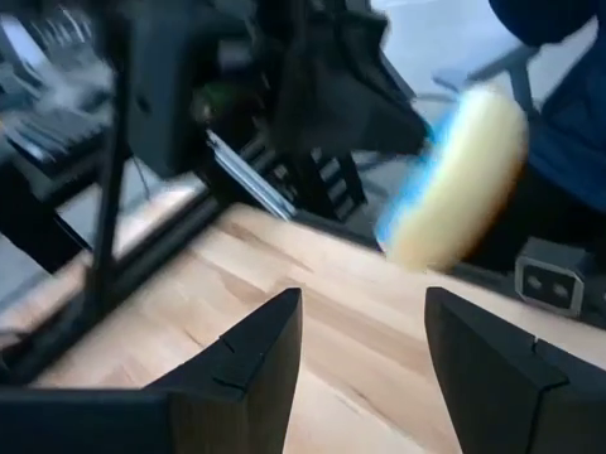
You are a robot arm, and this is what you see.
Q1. I'm trying to tell which is farther from the camera, pixel (x=246, y=169) or pixel (x=177, y=105).
A1. Pixel (x=246, y=169)

Q2. the depth at the doughnut at (x=458, y=178)?
A2. About 13.9 centimeters

Q3. Less than 3.8 centimeters from the camera: is that where pixel (x=265, y=322) is? (yes/no)
A3. No

Q4. Estimate the distance between the camera and pixel (x=224, y=115).
A4. About 17.6 centimeters

Q5. Distance of pixel (x=421, y=429) from the lens?
A5. About 28.1 centimeters

Q6. Order pixel (x=577, y=381) and pixel (x=316, y=167) by distance to the camera: which is closest?
A6. Pixel (x=577, y=381)

Q7. What is the Euclidean distance between pixel (x=421, y=429) and pixel (x=246, y=169)?
A7. About 37.2 centimeters

